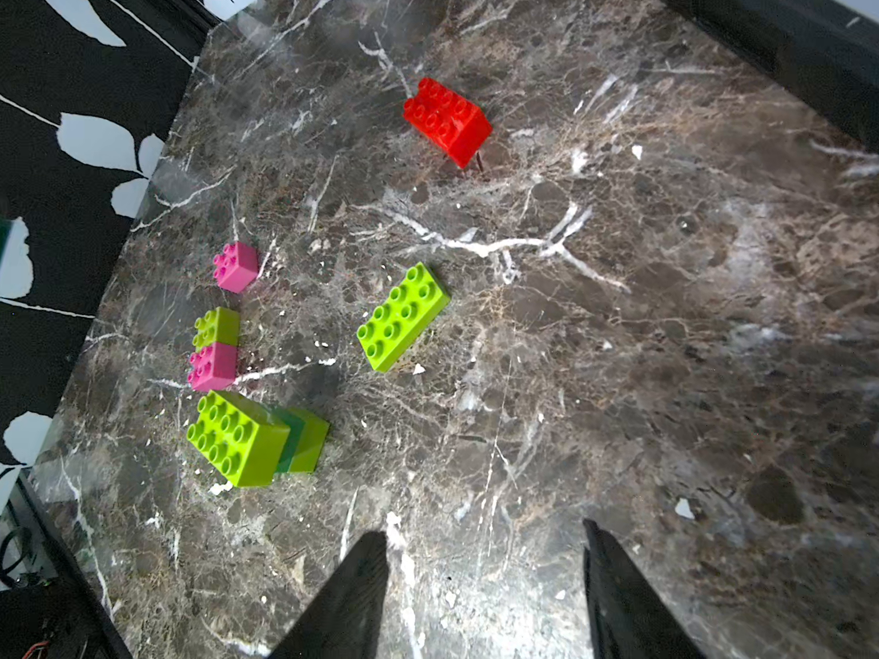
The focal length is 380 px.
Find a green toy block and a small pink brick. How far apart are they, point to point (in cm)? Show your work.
Green toy block: pixel (419, 298), depth ≈ 23.2 cm
Small pink brick: pixel (236, 265), depth ≈ 34.7 cm
Gap across the image ≈ 18.7 cm
Depth gap = 34.7 - 23.2 = 11.5 cm
Straight-line distance = √(gap across the image² + depth gap²) = √(18.7² + 11.5²) = 22.0 cm
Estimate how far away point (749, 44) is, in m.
0.173
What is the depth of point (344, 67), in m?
0.381
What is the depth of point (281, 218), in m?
0.367
